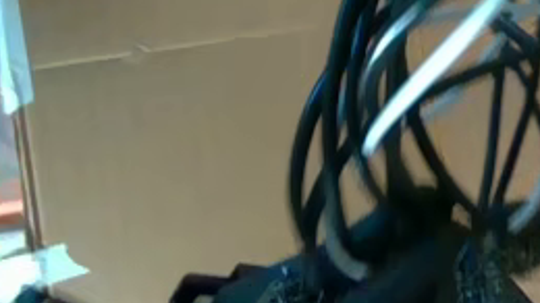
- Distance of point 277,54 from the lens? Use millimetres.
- 1012 mm
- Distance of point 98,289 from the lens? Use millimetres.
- 1005 mm
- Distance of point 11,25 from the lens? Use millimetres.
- 1013 mm
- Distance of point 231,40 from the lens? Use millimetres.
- 1011 mm
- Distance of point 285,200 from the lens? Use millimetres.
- 1007 mm
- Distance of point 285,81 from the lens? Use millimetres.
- 1010 mm
